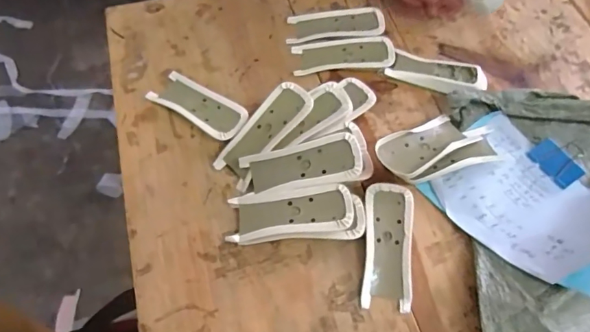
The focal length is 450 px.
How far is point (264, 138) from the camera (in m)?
0.449
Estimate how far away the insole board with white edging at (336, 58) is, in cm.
53.7
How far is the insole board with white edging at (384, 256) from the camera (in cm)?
42.3
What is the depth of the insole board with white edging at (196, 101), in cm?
49.0
